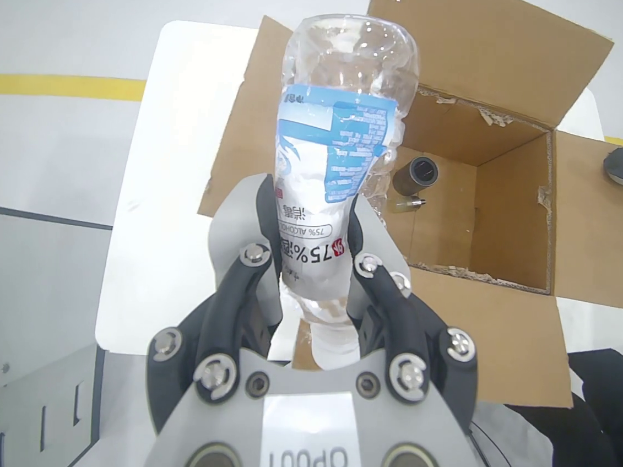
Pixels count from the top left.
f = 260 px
[request] Horizontal direction for moving the dark metal cylinder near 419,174 to the cardboard box near 525,208? (left/right)
[reply] right
[request] Would the dark metal cylinder turn out narrow enough for fingers spreading to 1.1 in?
[reply] nope
[request] I'm trying to figure out the layout here. Is the bottle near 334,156 on the left or the right of the cardboard box near 525,208 in the photo?
[reply] left
[request] Which is it for the bottle to reach the dark metal cylinder: farther from the camera, or closer to it?
[reply] farther
[request] What is the depth of the cardboard box near 525,208 relative to the bottle, as seen from the camera: farther or closer?
[reply] farther
